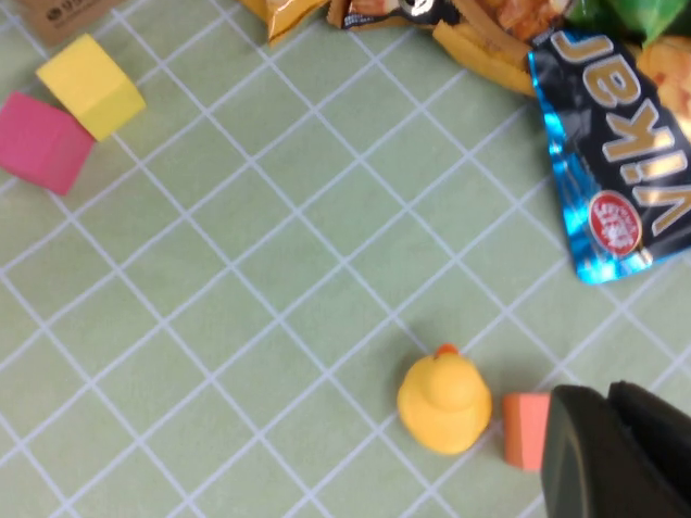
**What's the distance to point (431, 406) from the camera position? A rough figure will do.**
It's 324 millimetres away.

**Need depth of point (217, 203) from the camera. A rough figure will do.**
Its depth is about 381 millimetres.

**Let me know whether point (209, 99) is farther from the camera than 830 millimetres. Write 1 for yes and 0 for no.**
0

**Give the 3D distance separating point (312, 40) and point (209, 99). A rough figure will do.**
approx 73 millimetres

